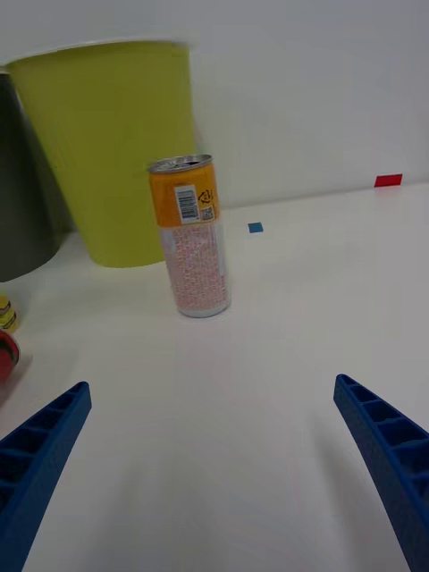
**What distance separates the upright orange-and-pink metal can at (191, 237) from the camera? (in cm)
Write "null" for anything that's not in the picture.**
28.0 centimeters.

